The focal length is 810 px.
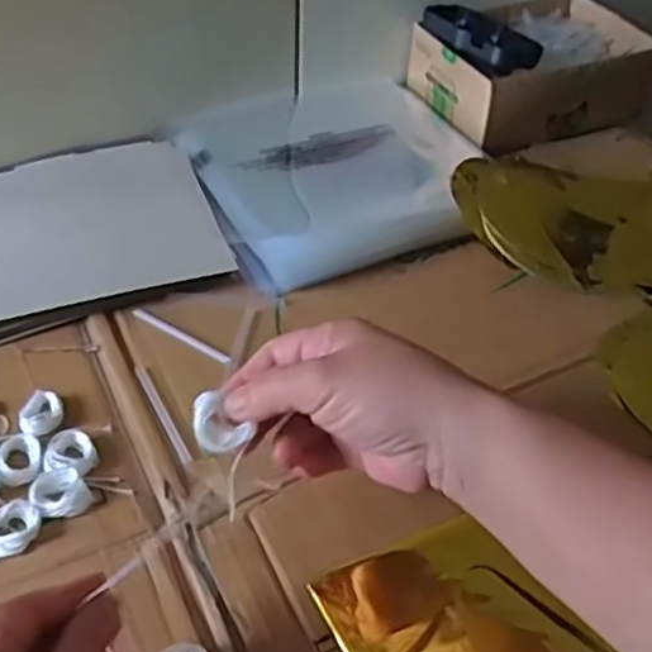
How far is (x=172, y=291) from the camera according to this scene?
0.565 metres

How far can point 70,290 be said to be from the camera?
0.559 m

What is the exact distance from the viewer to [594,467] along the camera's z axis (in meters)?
0.317

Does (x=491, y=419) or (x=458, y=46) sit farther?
(x=458, y=46)

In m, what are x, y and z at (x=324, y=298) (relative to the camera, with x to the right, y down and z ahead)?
(-0.001, -0.020, 0.568)

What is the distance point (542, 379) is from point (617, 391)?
0.046 metres

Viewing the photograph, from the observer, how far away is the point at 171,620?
0.398 meters

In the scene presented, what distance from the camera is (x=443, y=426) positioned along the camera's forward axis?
336mm

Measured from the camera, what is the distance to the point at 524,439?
12.81 inches

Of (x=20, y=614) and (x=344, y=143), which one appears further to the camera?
(x=344, y=143)

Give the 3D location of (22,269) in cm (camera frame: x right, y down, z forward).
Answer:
(-21.5, -4.0, 56.8)

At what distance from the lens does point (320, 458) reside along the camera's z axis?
1.322 ft

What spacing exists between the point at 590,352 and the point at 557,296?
5.1 cm

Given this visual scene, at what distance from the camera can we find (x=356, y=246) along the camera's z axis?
585mm

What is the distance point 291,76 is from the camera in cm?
72.4

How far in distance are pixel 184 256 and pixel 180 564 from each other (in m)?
0.239

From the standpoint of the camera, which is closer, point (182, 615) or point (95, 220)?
point (182, 615)

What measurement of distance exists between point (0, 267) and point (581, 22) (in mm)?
577

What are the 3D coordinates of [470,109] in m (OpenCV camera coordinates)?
(0.123, -0.185, 0.688)

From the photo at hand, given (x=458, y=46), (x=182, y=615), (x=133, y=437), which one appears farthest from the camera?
(x=458, y=46)

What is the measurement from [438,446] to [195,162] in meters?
0.397

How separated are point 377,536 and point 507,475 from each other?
0.125 m

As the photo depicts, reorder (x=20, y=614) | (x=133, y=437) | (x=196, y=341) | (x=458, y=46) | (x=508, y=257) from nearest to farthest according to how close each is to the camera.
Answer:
(x=20, y=614), (x=133, y=437), (x=196, y=341), (x=508, y=257), (x=458, y=46)
